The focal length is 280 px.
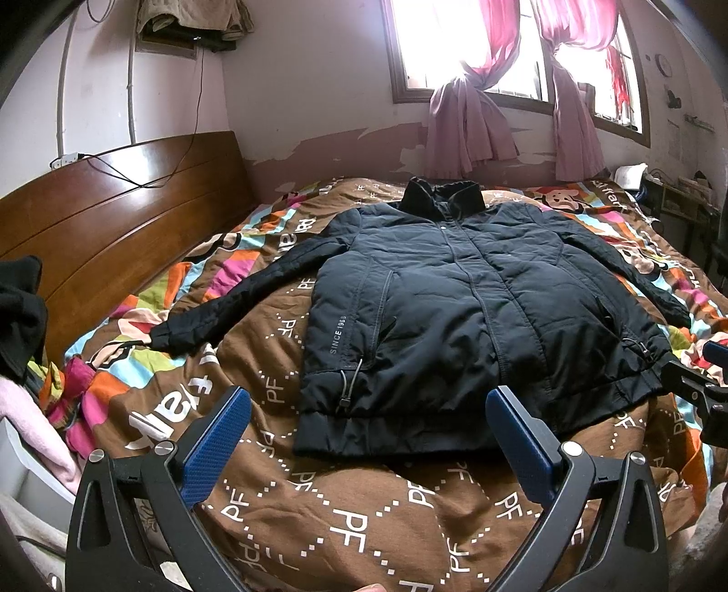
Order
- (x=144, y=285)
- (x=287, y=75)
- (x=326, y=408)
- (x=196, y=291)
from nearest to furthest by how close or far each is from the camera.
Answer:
(x=326, y=408) < (x=196, y=291) < (x=144, y=285) < (x=287, y=75)

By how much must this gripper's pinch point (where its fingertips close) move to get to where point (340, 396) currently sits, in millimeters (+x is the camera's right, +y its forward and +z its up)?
(-24, 123, -50)

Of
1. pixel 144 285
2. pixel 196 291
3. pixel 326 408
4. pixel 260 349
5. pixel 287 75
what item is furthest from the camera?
pixel 287 75

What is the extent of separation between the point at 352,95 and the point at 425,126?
15.72 inches

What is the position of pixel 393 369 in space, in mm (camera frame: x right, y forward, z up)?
(27, 267, -61)

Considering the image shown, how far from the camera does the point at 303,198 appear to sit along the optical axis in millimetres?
1066

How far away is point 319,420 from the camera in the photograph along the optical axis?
0.239m

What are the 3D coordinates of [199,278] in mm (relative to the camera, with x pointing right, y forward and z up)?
(-421, 616, 73)

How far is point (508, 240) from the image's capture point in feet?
1.727

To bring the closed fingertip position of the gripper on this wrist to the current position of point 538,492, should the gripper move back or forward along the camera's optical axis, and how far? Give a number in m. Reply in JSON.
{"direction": "back", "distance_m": 0.072}

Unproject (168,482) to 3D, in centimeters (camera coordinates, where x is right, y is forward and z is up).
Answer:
(-5.3, 4.9, -4.7)

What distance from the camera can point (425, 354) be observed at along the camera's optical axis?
26.9cm

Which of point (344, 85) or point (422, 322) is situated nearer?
point (422, 322)

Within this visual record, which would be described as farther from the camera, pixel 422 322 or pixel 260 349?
pixel 260 349

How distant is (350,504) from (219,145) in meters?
1.451

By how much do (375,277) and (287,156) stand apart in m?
1.275

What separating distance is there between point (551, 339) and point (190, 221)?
115.4 centimetres

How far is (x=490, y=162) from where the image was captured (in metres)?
1.176

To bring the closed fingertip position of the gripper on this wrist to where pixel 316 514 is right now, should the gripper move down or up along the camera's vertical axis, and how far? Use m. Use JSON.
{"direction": "down", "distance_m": 0.117}

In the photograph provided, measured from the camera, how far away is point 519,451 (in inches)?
2.95

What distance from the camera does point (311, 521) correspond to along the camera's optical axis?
0.155 meters

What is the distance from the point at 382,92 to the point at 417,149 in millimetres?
353

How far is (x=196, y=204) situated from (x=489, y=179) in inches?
53.93

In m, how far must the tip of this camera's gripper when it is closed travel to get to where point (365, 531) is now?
0.126

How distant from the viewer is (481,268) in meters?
0.447

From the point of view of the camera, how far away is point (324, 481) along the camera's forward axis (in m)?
0.198

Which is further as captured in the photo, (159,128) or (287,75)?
(287,75)
